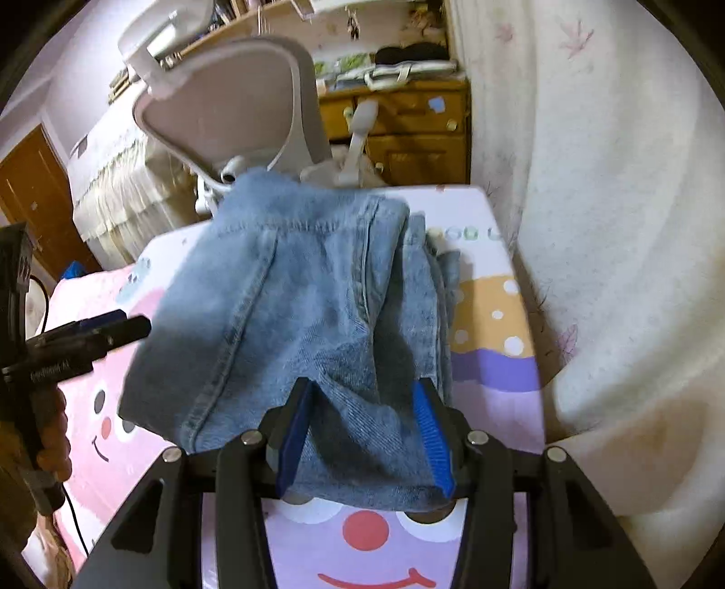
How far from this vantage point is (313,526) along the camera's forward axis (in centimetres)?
15.8

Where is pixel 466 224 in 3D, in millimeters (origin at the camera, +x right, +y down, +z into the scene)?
(123, -104, 303)

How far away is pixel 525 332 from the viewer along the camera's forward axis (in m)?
0.21

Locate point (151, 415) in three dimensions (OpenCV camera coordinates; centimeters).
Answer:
(-14.9, 7.3, 14.3)

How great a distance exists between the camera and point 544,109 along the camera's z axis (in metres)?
0.18

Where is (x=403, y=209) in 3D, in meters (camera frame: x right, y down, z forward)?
(0.034, -0.087, 0.222)

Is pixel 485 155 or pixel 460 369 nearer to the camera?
pixel 460 369

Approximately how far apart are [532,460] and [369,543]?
0.493ft

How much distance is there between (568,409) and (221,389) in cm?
29.0

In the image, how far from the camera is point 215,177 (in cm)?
63.6

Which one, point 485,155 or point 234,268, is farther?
point 485,155

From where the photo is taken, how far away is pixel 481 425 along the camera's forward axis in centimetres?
18.1

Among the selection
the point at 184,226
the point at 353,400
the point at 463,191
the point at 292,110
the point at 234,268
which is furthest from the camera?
the point at 184,226

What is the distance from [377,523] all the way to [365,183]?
0.76 meters

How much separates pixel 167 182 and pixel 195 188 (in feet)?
0.52

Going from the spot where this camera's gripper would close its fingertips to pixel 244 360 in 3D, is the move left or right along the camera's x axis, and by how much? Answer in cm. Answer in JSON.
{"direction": "left", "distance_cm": 7.7}

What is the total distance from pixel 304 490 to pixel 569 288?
357mm

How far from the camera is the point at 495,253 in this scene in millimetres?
270

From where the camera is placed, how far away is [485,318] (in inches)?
9.06

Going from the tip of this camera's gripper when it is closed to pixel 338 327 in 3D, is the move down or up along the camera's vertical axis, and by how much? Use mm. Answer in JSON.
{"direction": "up", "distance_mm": 27}

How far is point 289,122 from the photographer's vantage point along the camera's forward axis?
18.89 inches

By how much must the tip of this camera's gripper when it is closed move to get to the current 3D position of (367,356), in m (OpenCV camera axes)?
(0.001, -0.013, 0.016)

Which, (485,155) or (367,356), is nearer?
(367,356)

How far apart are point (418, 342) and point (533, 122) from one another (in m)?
0.44

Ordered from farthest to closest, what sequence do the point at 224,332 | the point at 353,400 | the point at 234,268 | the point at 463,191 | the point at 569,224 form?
the point at 463,191
the point at 569,224
the point at 234,268
the point at 224,332
the point at 353,400

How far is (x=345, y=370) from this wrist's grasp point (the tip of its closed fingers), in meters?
0.02

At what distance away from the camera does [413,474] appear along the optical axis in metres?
0.12
